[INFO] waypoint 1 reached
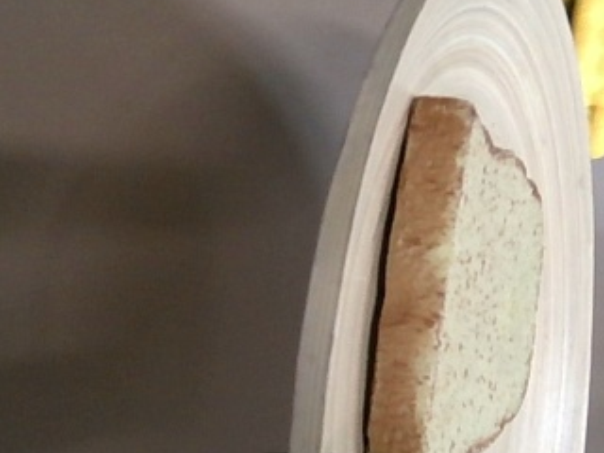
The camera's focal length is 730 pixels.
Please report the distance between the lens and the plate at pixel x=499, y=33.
10.0in
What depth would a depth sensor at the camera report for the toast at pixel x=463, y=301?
8.5in
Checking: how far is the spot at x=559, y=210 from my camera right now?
13.3in
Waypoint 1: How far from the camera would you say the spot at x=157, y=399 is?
12.4in
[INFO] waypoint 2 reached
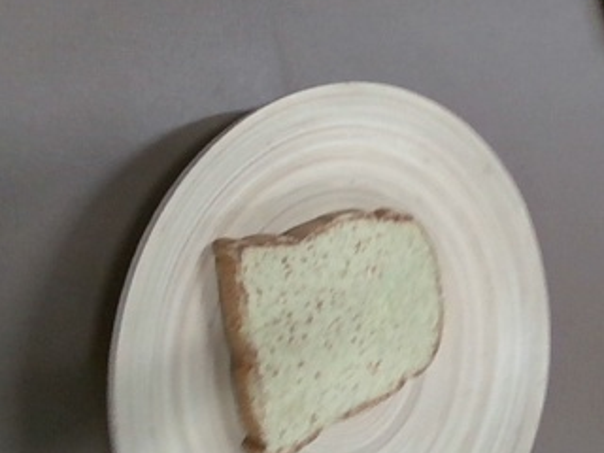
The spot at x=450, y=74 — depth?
19.8in
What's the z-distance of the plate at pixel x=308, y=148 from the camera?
15.2in
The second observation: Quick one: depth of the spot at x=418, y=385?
18.0in
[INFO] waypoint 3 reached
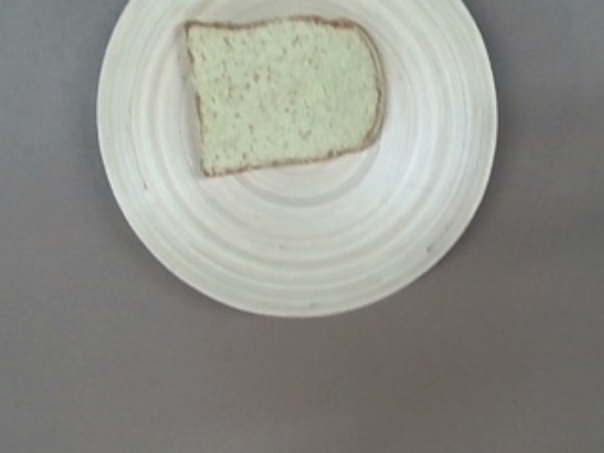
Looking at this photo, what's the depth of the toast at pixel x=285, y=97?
22.1in
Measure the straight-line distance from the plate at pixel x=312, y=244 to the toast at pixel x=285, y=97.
4.7in
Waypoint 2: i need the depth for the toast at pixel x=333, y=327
15.5in
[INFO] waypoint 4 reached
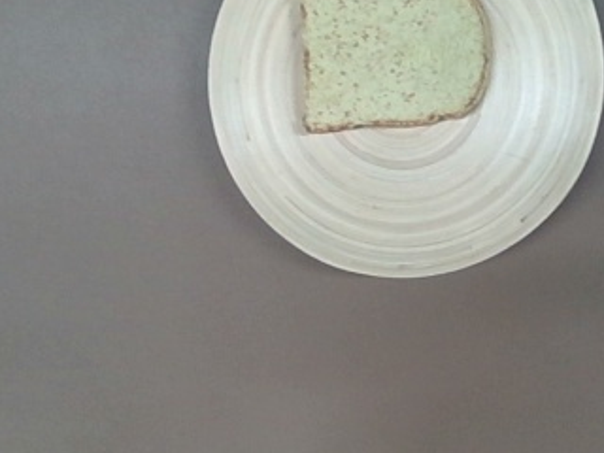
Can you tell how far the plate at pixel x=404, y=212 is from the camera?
23.3in
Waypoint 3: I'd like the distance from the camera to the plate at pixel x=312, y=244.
23.3in
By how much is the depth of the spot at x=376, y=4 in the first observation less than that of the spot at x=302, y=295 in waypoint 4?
9.3in
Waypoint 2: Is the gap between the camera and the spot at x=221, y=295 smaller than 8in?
no
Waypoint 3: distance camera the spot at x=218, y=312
24.8in
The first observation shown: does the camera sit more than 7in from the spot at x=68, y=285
yes
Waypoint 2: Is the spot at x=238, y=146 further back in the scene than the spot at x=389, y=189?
no
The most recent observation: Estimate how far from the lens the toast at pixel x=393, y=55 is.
22.2in
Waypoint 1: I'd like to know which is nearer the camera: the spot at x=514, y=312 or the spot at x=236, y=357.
the spot at x=514, y=312
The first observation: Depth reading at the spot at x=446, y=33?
8.6in
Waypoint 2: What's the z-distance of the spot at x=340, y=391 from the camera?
15.7in
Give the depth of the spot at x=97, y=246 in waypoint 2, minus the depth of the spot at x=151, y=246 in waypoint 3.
-9.0in
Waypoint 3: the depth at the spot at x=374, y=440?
25.5in
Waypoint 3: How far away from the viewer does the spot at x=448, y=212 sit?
22.4in
